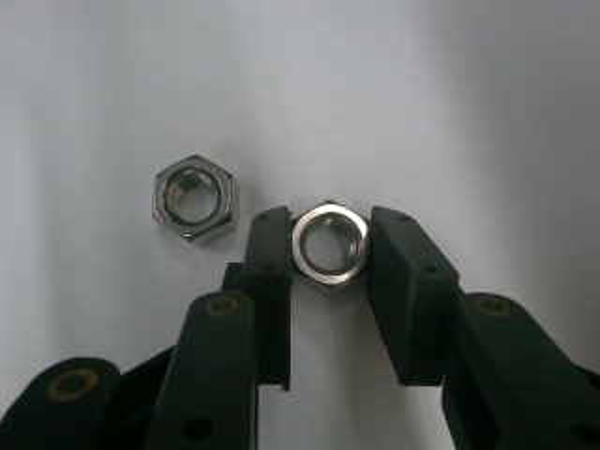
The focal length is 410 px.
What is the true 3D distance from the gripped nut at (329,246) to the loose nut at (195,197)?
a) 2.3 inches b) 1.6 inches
b) 1.6 inches

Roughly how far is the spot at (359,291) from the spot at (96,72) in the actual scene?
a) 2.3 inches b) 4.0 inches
b) 4.0 inches

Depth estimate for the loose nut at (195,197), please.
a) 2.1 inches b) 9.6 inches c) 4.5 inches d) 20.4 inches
c) 4.5 inches

